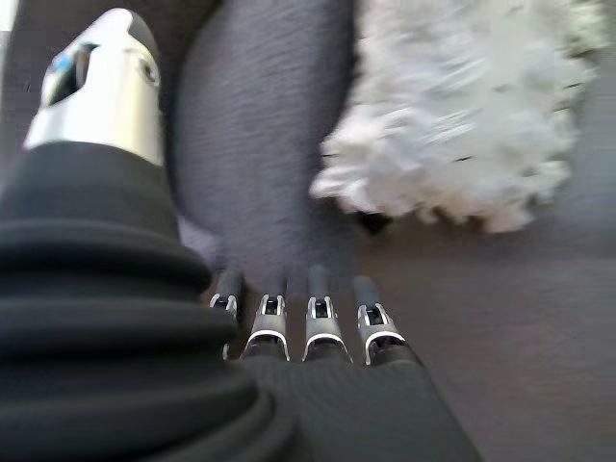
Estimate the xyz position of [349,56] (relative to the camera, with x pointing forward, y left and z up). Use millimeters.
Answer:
(444, -94, 236)

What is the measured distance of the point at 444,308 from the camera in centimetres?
61.0

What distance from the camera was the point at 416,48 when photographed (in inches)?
13.51

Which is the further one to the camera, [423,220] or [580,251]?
[423,220]

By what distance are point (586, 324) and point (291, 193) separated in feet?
1.580

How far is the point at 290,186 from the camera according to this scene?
16.74 inches

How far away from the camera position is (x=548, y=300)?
489mm

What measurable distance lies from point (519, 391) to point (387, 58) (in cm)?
57.2

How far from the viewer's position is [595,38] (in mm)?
456

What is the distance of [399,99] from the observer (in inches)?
13.73

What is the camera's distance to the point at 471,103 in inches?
13.85

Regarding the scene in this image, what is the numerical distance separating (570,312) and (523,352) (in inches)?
3.94

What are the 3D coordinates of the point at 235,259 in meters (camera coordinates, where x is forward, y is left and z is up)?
(0.520, 0.089, -0.076)

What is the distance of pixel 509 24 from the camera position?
354 millimetres

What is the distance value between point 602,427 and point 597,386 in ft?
0.189

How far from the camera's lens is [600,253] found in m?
0.445

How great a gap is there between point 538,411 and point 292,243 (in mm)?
487

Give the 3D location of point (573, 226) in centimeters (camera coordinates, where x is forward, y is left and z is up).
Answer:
(46.9, -44.2, -1.5)

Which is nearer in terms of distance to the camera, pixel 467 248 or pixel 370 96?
pixel 370 96

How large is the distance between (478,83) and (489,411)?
553 mm

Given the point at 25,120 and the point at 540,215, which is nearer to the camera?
the point at 540,215
